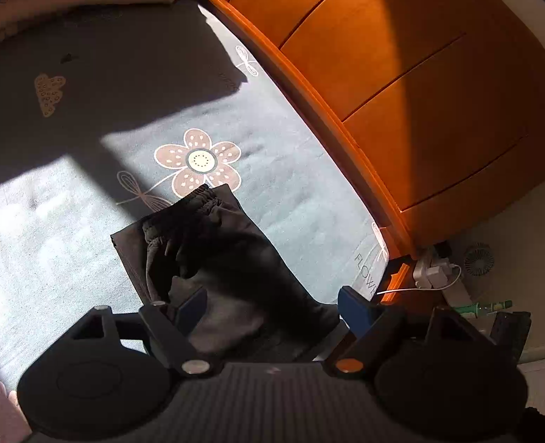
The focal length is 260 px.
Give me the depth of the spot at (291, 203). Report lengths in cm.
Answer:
It's 53 cm away.
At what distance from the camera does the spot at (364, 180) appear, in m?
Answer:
0.62 m from the camera.
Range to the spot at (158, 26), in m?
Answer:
Looks like 0.51 m.
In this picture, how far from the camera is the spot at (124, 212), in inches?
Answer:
14 in, roughly.
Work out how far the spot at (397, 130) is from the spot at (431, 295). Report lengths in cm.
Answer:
roughly 50 cm
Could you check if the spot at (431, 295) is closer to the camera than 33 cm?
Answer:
no
